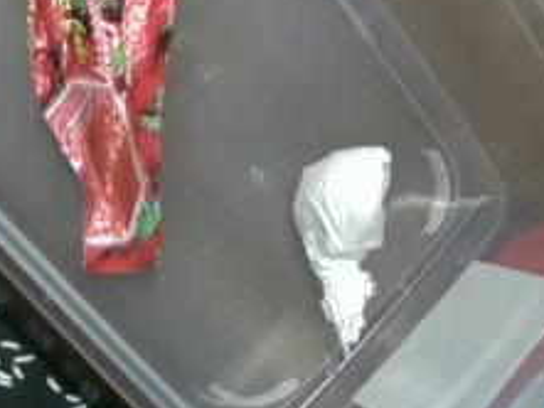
> Let me know the depth of the surface at 402,328.
353 mm
> Work out how far the surface at 232,82 is from the camera's viewpoint.
335 mm
> camera to the surface at 348,247 distance pls
321 mm
> How far is the surface at 348,247 away from the surface at 402,328?
56 mm
> Between the surface at 210,65 and the surface at 124,143, what's the distance?
57 mm
> Please estimate how far the surface at 126,401 lies from the surface at 232,82.
134 mm
